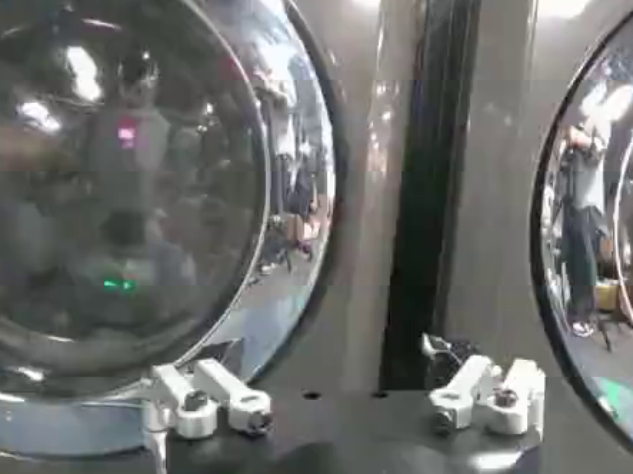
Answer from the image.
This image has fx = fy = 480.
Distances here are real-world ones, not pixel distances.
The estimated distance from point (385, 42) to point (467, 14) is 0.089m.
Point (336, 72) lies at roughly 0.509m from the camera.
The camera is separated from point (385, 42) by 0.512m.
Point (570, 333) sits 0.509m from the camera.
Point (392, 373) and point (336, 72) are 0.341m apart.
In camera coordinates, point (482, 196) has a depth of 0.510m.
